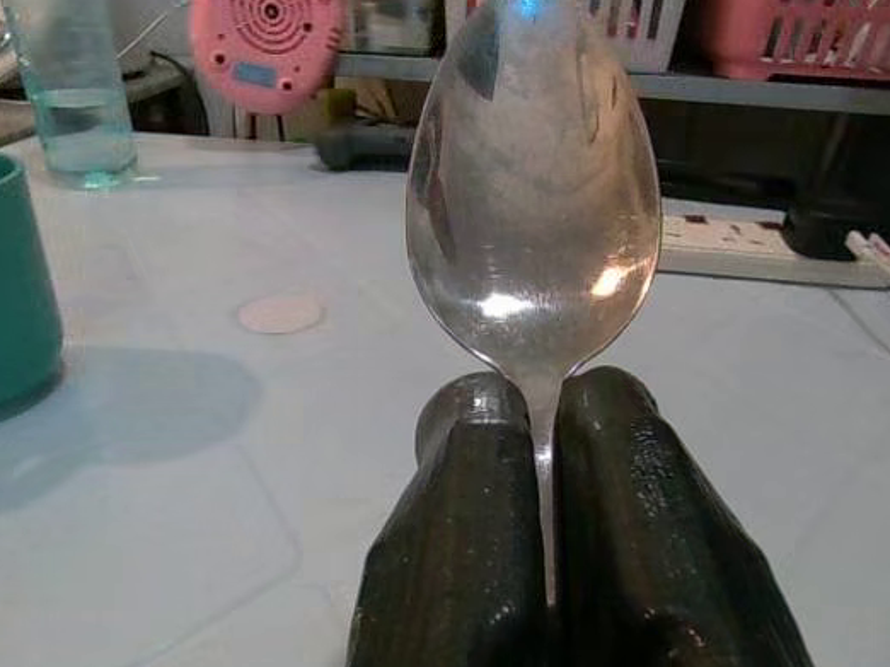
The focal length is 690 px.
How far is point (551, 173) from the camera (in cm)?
11.3
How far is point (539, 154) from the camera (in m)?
0.113
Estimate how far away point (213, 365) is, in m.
0.329
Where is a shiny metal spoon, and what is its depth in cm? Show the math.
Position in the image: (532, 191)
Edges: (423, 296), (643, 296)
Size in pixels = 643 - 423 = 220 px
True size ≈ 3.7 cm
Depth = focal length × true size / size in pixels = 690 × 3.7 / 220 = 11.6 cm
